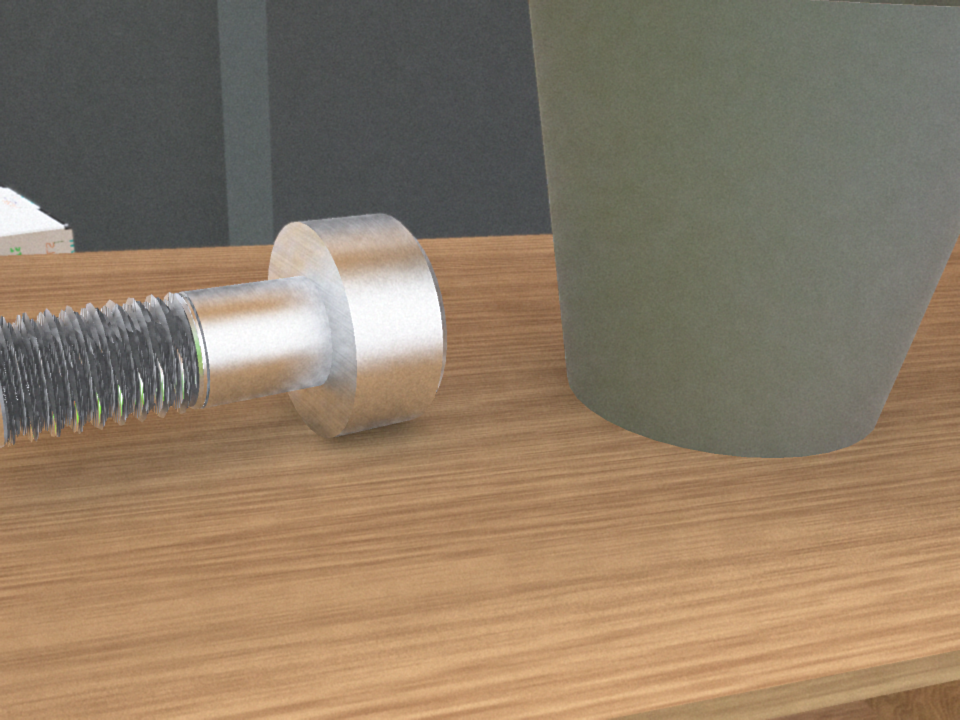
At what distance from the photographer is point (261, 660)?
12.2cm

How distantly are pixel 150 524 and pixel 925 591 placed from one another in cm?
11.3

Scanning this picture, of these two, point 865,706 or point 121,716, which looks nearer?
point 121,716

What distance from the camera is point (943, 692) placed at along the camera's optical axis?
0.38 metres

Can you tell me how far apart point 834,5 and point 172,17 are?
2.88 m

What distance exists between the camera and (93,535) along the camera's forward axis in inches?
5.72

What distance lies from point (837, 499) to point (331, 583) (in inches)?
3.35

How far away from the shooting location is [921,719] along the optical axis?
395 mm

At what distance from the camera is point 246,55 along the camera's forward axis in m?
1.14

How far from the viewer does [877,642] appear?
13.0 centimetres

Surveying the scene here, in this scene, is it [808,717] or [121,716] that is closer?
[121,716]

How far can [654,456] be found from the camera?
17.7 centimetres

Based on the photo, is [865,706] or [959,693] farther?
[865,706]

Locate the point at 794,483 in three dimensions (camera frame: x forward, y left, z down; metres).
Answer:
(0.170, -0.054, 0.021)

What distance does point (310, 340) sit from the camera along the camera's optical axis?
0.535 ft

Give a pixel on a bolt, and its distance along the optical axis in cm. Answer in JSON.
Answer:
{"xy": [246, 341], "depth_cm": 15.8}

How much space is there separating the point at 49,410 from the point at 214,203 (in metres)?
2.86

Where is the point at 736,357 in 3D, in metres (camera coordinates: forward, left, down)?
(0.168, -0.043, 0.000)
